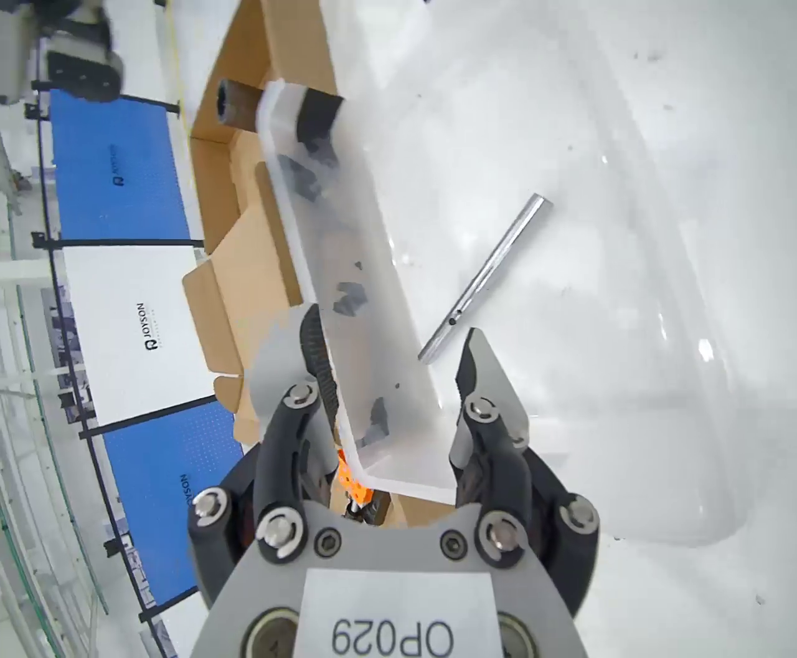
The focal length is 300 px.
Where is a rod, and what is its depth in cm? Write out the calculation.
Position in the image: (485, 278)
Endpoints: (421, 361), (542, 197)
Apparent size = √((542 − 421)² + (361 − 197)²) = 204 px
Physical size ≈ 15.2 cm
Distance = focal length × physical size ÷ apparent size = 300 × 15.2 ÷ 204 = 22.4 cm
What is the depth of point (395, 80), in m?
0.25
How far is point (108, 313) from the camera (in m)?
2.12
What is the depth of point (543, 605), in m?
0.05
